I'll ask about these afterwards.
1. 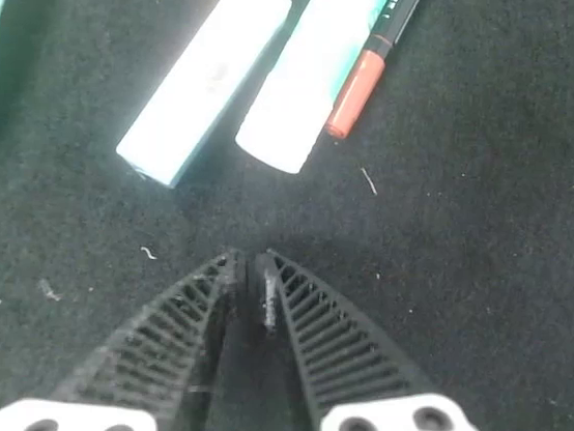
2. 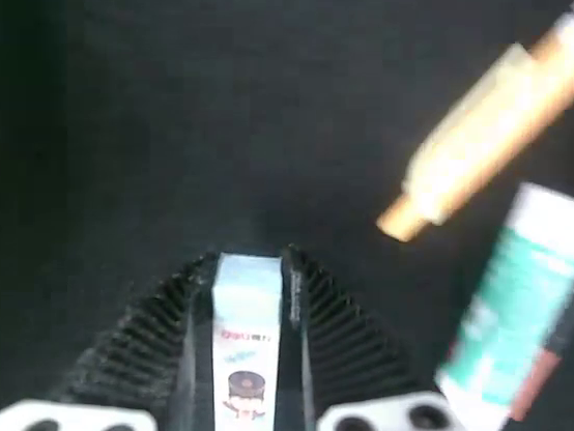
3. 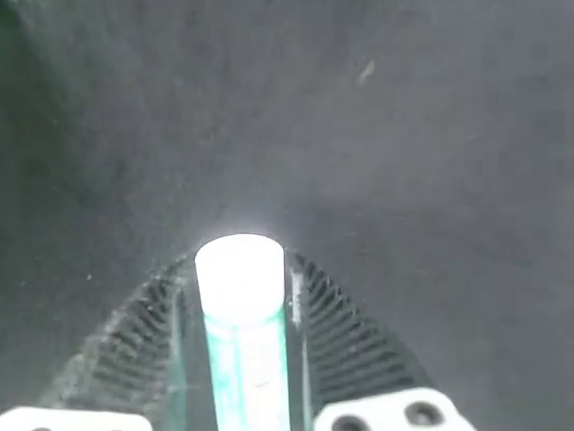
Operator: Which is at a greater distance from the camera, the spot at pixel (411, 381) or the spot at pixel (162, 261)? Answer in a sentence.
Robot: Of the pair the spot at pixel (411, 381) and the spot at pixel (162, 261), the one farther out is the spot at pixel (162, 261).
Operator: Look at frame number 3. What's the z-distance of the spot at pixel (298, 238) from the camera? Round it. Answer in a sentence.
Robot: From the lens, the spot at pixel (298, 238) is about 17 centimetres away.
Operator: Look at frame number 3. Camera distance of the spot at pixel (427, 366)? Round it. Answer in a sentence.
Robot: Relative to the camera, the spot at pixel (427, 366) sits at a depth of 18 centimetres.
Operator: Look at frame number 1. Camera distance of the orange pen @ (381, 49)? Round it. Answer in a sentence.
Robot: Judging by eye, the orange pen @ (381, 49) is 14 centimetres from the camera.
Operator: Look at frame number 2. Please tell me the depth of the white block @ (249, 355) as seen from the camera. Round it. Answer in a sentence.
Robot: The estimated depth of the white block @ (249, 355) from the camera is 13 centimetres.
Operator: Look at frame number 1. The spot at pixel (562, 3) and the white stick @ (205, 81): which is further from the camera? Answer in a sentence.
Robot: Checking the spot at pixel (562, 3) against the white stick @ (205, 81), the farther from the camera turns out to be the spot at pixel (562, 3).
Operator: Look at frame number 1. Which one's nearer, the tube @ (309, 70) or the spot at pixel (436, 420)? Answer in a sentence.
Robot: When the tube @ (309, 70) and the spot at pixel (436, 420) are compared by distance to the camera, the closer is the spot at pixel (436, 420).
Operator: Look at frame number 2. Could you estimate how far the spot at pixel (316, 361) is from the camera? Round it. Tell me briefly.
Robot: The depth of the spot at pixel (316, 361) is 9 centimetres.
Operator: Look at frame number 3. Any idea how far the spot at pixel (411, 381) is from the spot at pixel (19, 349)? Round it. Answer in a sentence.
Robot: The distance separating the spot at pixel (411, 381) and the spot at pixel (19, 349) is roughly 13 centimetres.
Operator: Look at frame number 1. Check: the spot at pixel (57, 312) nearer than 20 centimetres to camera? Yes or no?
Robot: yes
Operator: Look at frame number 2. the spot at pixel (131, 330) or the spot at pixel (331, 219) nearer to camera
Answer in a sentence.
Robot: Checking the spot at pixel (131, 330) against the spot at pixel (331, 219), the one with less depth is the spot at pixel (131, 330).
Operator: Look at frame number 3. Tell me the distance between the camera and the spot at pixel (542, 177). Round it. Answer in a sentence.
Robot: The estimated depth of the spot at pixel (542, 177) from the camera is 17 centimetres.
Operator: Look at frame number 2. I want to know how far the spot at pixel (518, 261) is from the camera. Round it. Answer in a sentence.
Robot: The range from the camera to the spot at pixel (518, 261) is 13 centimetres.
